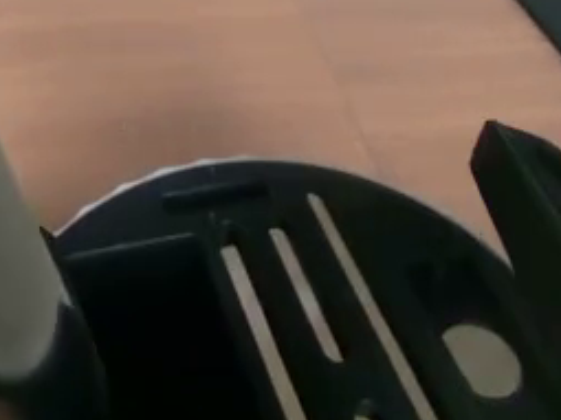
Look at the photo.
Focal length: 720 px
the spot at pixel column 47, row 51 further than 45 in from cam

no

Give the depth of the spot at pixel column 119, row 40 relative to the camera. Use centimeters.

approx. 52 cm

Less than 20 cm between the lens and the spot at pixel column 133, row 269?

yes

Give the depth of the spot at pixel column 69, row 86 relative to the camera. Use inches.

approx. 19 in

